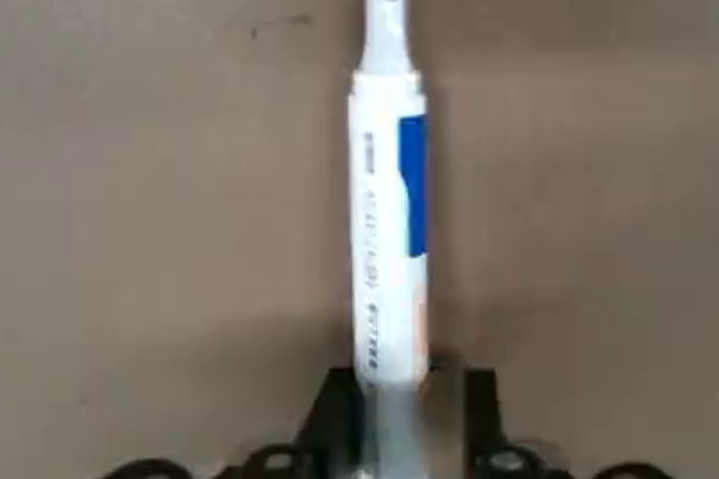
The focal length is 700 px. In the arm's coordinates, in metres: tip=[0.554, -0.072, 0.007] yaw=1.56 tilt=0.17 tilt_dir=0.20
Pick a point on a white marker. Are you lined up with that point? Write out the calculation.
White marker: pixel (389, 263)
Where the gripper would land: (413, 406)
Gap right in the picture ≈ -0.003 m
Gap up in the picture ≈ 0.040 m
Picture right, in the arm's axes = (cos(yaw), sin(yaw)) = (cos(1.56), sin(1.56)) = (0.011, 1.000)
Picture up, in the arm's axes = (-sin(yaw), cos(yaw)) = (-1.000, 0.011)
Move = gap right × picture right + gap up × picture up = -0.003 × (0.011, 1.000) + 0.040 × (-1.000, 0.011) = (-0.040, -0.003) m
New position = tip + move = (0.554, -0.072) + (-0.040, -0.003) = (0.514, -0.075) m
Distance to move = √((-0.040)² + (-0.003)²) = 0.040 m
Lined up (within 0.02 m)? 0.040 ≥ 0.02, so no
